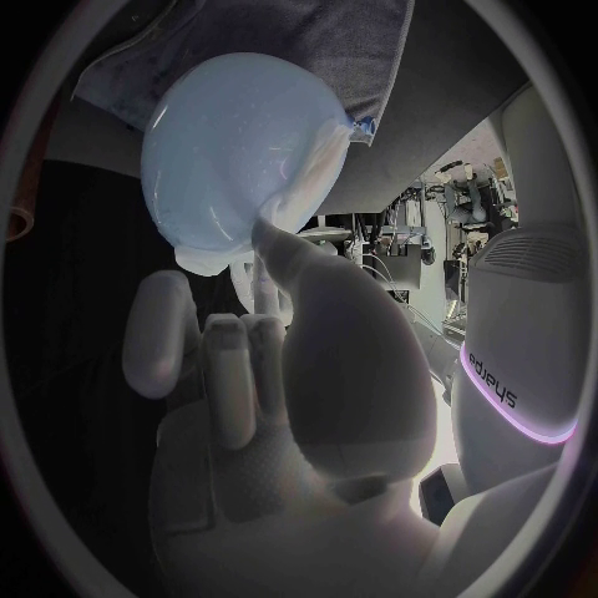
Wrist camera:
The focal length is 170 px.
deeper of the point at <323, 228> and the point at <364, 166> = The point at <323, 228>
farther object (the point at <431, 361> | the point at <361, 145>) = The point at <431, 361>
distance camera to the point at <389, 253> = 1.329 meters
the point at <375, 157> z-depth = 0.277 meters
Euclidean the point at <381, 133>–the point at <364, 166> = 0.106 meters
